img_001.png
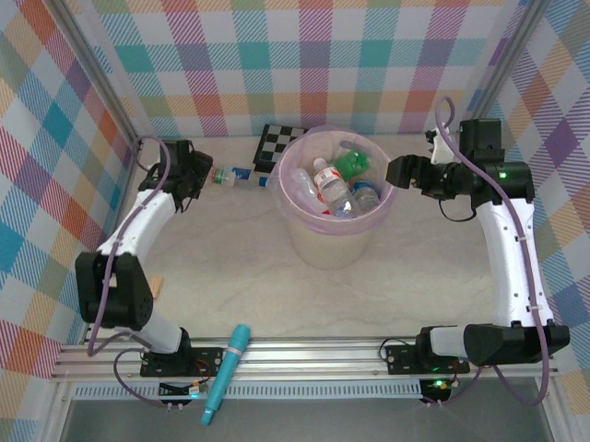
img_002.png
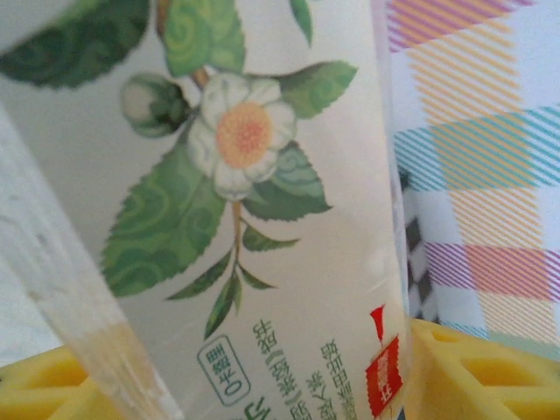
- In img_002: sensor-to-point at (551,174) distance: 33 cm
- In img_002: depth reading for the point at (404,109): 38 cm
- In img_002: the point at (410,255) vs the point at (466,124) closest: The point at (466,124)
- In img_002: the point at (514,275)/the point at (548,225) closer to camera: The point at (548,225)
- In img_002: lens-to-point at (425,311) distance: 46 cm
